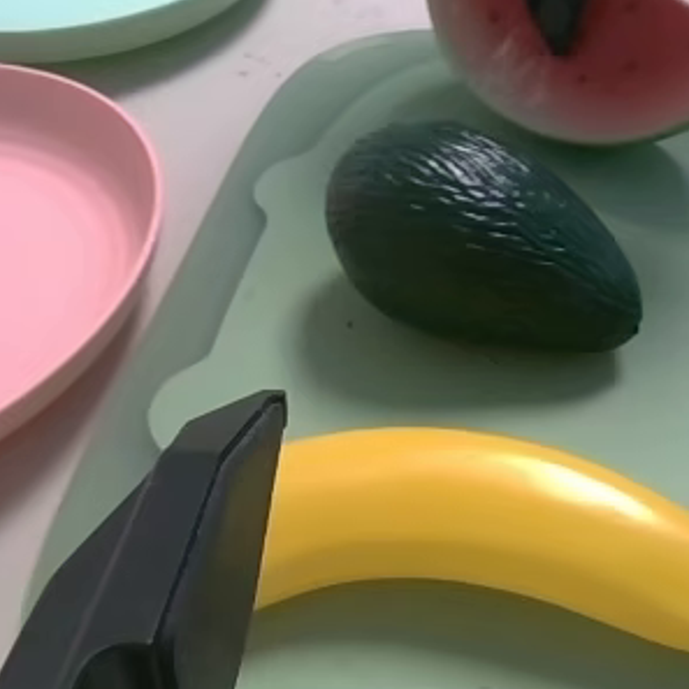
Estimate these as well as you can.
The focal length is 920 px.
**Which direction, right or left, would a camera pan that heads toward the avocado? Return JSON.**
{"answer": "right"}

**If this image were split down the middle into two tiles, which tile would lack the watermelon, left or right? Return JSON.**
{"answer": "left"}

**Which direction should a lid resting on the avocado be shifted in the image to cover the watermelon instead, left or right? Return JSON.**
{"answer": "right"}

